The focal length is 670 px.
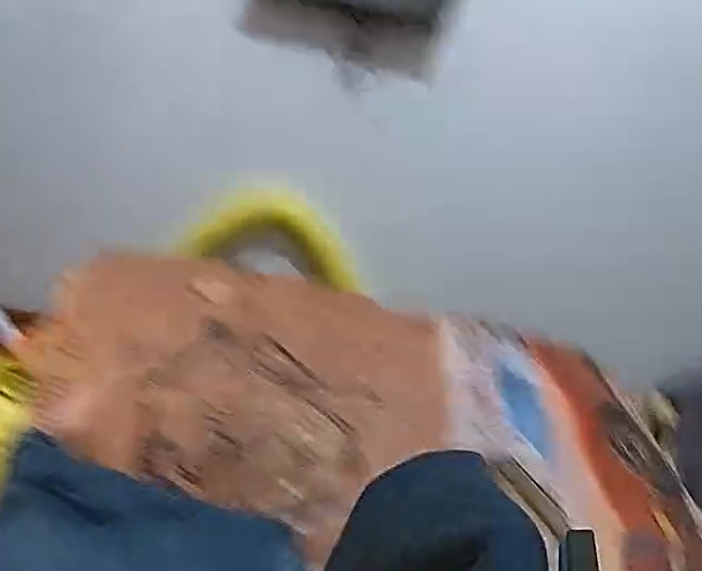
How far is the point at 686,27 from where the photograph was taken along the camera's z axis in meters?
1.264

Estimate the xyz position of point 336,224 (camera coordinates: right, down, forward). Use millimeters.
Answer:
(-34, -134, 1465)

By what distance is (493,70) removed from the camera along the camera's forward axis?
1333 millimetres

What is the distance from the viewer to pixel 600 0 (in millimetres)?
1263

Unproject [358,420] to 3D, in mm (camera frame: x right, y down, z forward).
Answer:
(6, 132, 648)

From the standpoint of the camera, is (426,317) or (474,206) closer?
(426,317)

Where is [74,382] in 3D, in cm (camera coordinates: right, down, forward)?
(-24.0, 7.1, 52.9)

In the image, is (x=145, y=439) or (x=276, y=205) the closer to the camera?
(x=145, y=439)

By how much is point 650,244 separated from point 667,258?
62 mm

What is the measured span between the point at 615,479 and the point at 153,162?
1171 millimetres

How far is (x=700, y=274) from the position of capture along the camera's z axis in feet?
4.817

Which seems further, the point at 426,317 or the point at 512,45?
the point at 512,45

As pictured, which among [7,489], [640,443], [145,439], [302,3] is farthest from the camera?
[302,3]

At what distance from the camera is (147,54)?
1.340 meters

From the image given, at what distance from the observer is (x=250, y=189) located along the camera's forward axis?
1.441m

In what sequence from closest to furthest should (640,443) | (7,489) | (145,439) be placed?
(7,489), (145,439), (640,443)

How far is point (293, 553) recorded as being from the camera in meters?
0.395

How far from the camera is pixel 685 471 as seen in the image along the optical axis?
4.496 ft

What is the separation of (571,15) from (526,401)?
38.25 inches

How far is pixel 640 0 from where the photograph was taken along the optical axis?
1.253 m

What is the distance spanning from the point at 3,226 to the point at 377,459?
1283 millimetres

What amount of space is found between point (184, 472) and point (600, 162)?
1171 millimetres

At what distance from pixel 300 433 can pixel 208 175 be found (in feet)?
3.087
